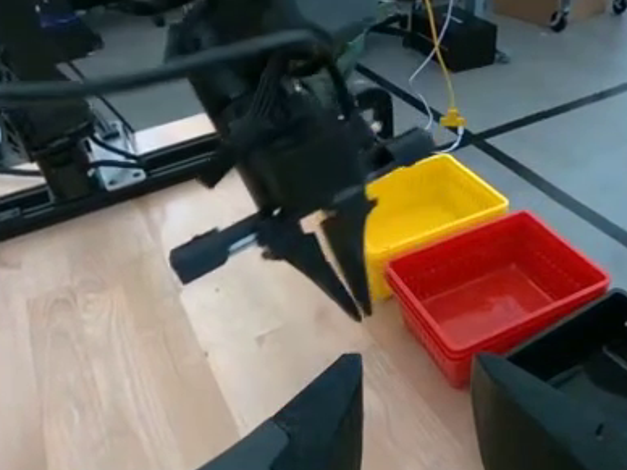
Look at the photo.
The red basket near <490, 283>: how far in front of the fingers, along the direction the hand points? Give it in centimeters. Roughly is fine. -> 38 cm
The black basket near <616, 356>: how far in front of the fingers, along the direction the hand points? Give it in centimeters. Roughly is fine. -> 29 cm
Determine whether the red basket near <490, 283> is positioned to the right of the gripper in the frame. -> yes
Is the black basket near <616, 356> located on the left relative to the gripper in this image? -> no
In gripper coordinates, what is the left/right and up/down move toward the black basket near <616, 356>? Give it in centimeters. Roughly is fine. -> right 19 cm / down 15 cm
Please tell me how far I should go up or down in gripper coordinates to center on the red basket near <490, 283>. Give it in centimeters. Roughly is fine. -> down 12 cm
